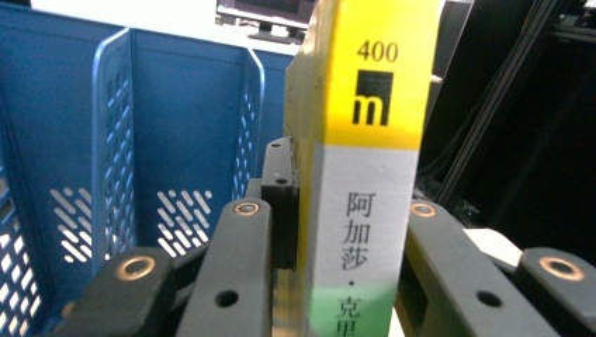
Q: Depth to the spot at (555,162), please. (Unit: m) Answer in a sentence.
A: The spot at (555,162) has a depth from the camera of 1.238 metres.
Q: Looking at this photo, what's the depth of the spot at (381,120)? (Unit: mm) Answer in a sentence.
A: The camera sees the spot at (381,120) at a depth of 56 millimetres.
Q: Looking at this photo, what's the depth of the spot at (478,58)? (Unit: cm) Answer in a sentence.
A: The depth of the spot at (478,58) is 140.3 centimetres.
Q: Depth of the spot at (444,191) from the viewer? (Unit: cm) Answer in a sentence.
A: The distance from the camera to the spot at (444,191) is 160.9 centimetres.
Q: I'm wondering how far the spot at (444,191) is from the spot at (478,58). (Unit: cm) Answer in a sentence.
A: From the spot at (478,58) to the spot at (444,191) it is 66.9 centimetres.
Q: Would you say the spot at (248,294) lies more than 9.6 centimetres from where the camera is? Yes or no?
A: No.
